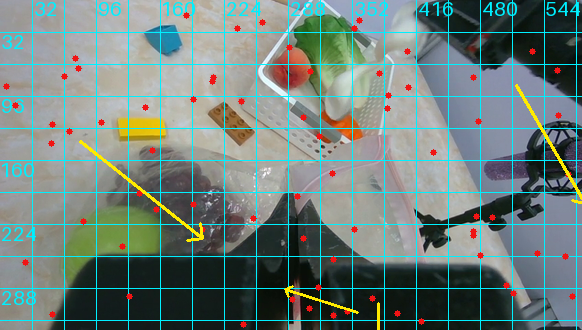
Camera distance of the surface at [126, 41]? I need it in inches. 15.8 inches
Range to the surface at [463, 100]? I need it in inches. 32.2 inches
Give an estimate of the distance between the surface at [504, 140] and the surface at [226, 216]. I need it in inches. 28.8 inches
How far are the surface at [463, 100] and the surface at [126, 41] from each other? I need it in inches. 32.0 inches
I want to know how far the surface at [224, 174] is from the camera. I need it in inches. 14.5 inches
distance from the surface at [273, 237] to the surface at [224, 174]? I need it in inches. 11.3 inches
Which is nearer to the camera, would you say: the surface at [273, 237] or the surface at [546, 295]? the surface at [273, 237]
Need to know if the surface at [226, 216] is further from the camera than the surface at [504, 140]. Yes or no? no
